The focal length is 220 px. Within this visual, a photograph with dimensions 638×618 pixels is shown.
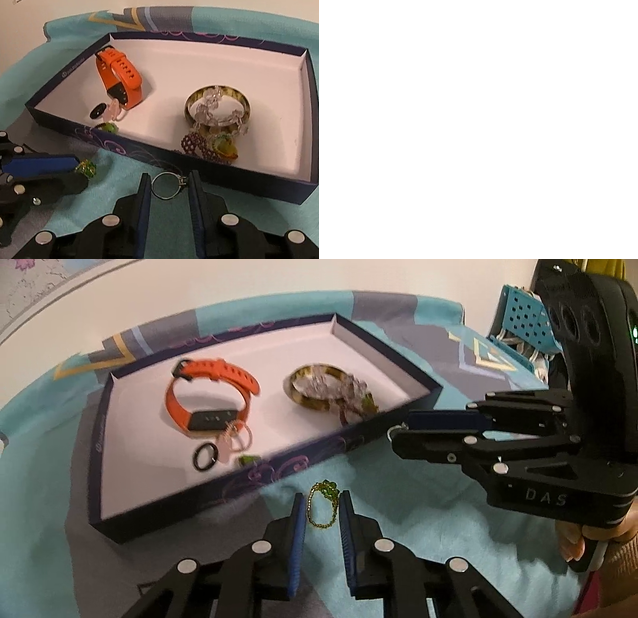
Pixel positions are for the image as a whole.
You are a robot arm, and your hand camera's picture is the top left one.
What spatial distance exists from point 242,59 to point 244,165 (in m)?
0.155

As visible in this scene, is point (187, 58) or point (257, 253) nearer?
point (257, 253)

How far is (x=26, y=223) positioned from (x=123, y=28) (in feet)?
1.250

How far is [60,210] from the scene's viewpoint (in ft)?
0.541

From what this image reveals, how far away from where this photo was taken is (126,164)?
18.6cm

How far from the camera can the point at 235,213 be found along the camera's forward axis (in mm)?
138

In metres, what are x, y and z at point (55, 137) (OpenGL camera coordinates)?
(-0.117, -0.009, -0.228)

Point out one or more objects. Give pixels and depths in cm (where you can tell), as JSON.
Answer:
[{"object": "box", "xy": [308, 107], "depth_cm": 17.2}, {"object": "bangle", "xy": [217, 105]}, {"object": "silver ring", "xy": [167, 185]}]

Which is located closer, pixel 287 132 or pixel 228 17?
pixel 287 132

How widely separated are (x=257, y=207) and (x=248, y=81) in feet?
0.474

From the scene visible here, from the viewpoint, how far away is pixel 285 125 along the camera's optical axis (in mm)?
179

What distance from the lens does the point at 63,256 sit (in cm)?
6.6

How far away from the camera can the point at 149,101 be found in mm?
234

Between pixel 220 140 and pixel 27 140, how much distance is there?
0.220 metres

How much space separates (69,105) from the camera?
10.16 inches

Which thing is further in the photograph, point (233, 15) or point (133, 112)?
point (233, 15)

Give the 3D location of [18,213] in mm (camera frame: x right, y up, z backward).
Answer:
(-84, -49, -103)

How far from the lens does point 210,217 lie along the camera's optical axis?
8.3 cm
